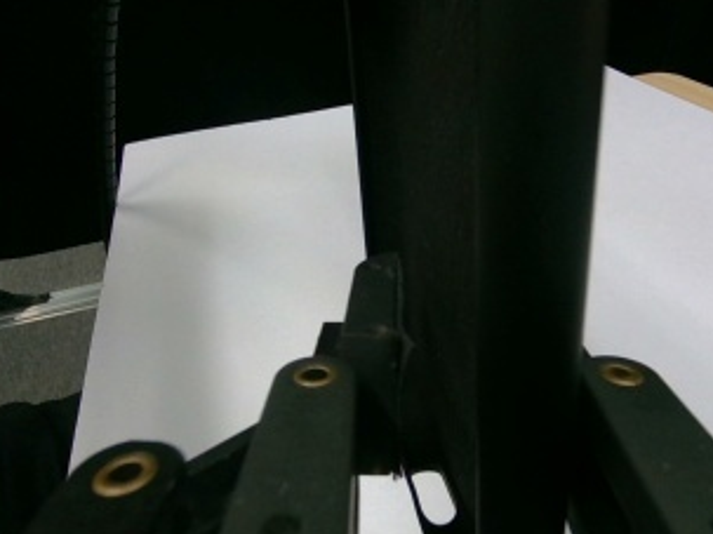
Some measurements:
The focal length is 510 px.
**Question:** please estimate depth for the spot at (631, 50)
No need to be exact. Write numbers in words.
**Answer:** One thousand three hundred eighty-two millimetres

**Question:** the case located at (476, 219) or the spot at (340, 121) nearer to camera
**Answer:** The case located at (476, 219)

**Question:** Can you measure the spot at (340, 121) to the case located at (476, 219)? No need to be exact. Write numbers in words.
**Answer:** Four hundred thirty-nine millimetres

